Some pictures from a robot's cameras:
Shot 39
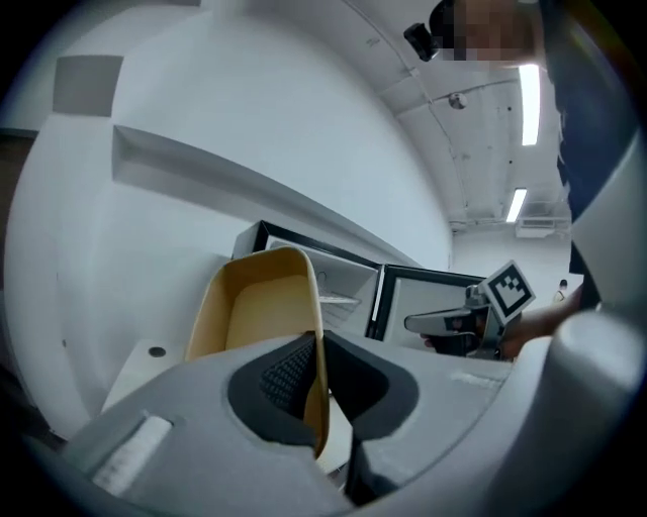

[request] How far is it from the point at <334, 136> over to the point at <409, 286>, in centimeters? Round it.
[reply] Straight line: 85 centimeters.
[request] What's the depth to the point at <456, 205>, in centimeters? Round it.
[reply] I'd estimate 265 centimeters.
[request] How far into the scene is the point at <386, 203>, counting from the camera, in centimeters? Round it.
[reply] Around 107 centimeters.
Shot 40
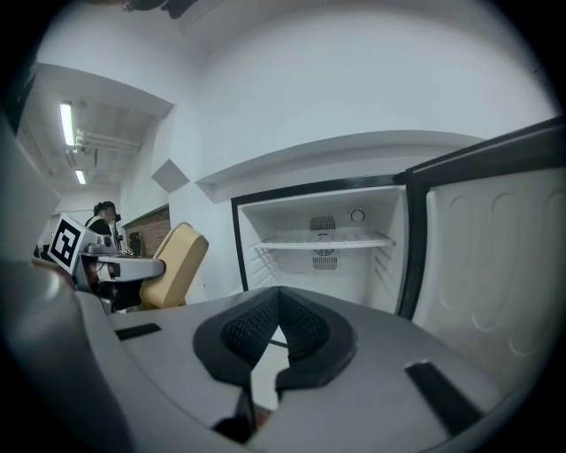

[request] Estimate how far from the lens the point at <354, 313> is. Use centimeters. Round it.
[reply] Looks like 6 centimeters.
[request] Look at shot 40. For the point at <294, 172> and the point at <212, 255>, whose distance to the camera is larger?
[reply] It's the point at <212, 255>.
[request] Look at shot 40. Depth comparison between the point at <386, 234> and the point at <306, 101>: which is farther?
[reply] The point at <306, 101> is the more distant one.
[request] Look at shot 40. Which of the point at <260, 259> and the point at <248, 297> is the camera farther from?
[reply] the point at <260, 259>
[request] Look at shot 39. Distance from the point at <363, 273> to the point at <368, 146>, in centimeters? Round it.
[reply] About 98 centimeters apart.
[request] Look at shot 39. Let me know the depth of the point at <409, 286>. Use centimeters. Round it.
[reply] The camera is 42 centimeters from the point at <409, 286>.
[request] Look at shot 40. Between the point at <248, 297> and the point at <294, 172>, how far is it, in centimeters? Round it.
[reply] Roughly 71 centimeters.
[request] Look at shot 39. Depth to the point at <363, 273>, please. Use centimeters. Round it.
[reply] Depth: 52 centimeters.
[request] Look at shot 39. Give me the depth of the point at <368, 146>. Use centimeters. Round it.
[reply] I'd estimate 95 centimeters.
